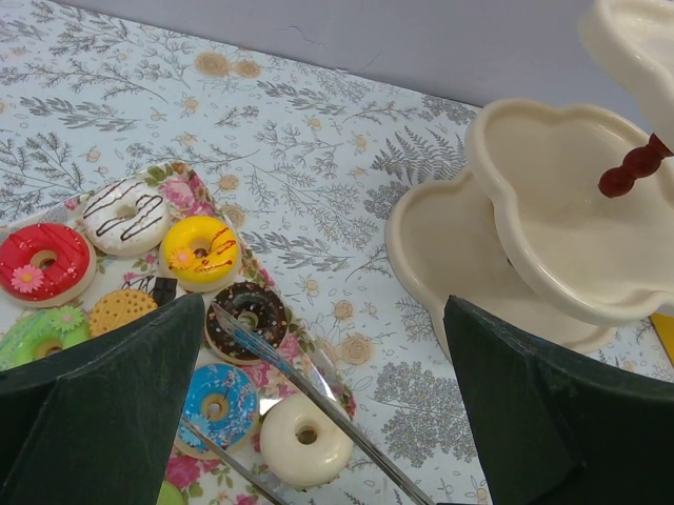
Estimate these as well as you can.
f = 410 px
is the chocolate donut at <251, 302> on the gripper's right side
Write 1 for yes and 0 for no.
0

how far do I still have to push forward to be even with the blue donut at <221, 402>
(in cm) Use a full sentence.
The remaining forward travel before the fingers are even with the blue donut at <221, 402> is 3.0 centimetres.

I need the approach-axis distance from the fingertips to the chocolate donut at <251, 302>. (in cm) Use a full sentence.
The forward offset of the chocolate donut at <251, 302> from the gripper's fingertips along the gripper's pointing direction is 10.8 centimetres.

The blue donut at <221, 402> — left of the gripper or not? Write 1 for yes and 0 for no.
1

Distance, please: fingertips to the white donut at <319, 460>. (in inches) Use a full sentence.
The distance from the fingertips to the white donut at <319, 460> is 7.4 inches.

